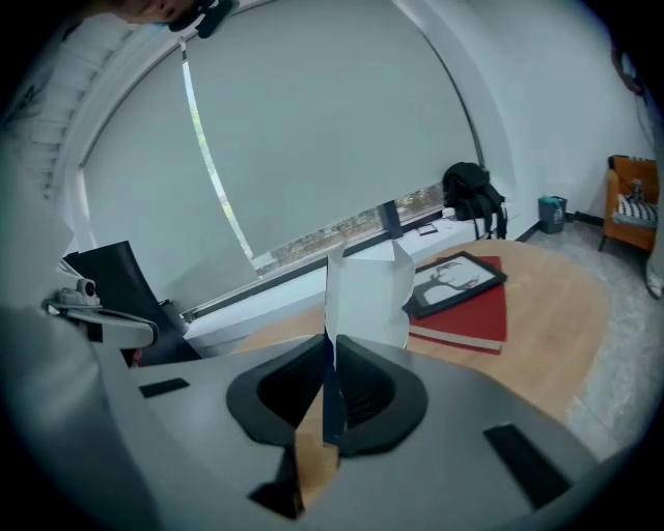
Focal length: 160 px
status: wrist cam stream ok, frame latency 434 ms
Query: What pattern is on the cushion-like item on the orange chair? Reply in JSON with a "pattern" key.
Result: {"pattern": "stripes"}
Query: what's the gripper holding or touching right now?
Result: It appears to be holding or touching a white, paper-like object between its black fingers.
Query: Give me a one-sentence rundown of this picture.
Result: A fisheye gripper view of a room with a light wooden table, a white item at the gripper's black fingers, a framed black-and-white picture on something red, and large windows with grey blinds behind.
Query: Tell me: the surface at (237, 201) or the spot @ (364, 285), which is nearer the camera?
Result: The spot @ (364, 285)
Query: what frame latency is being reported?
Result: The reported frame latency is 434 ms.
